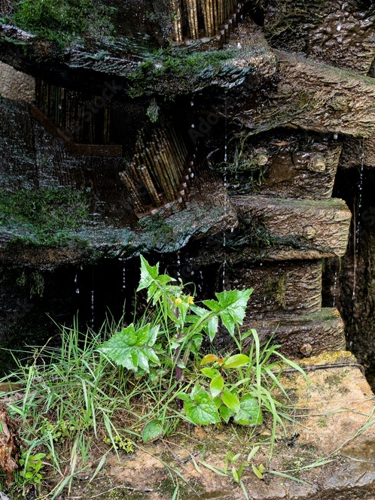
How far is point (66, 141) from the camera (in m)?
2.60
